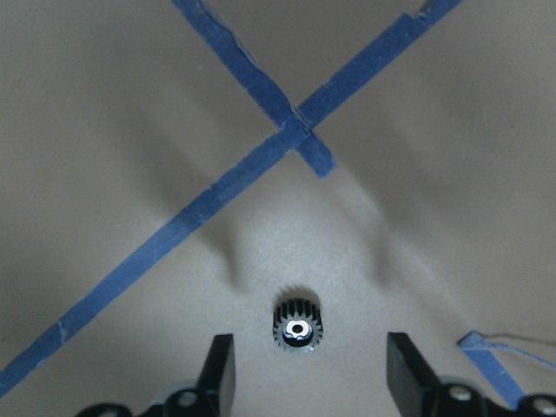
**The point at column 161, row 389 and the point at column 47, row 31: which of them is farther from the lens?**
point at column 161, row 389

**The bearing gear near column 299, row 327 is how far from the camera, in cm?**
17.5

**How far away from the viewer does the point at column 238, row 243 sit, in cm?**
16.8

**I want to know how far the point at column 461, row 396 is from the camera. Answer in cm.**
10.7

**the depth at the point at column 36, row 67, in cm?**
14.3

**Find the depth of the point at column 506, row 84. Answer in cm.**
14.8

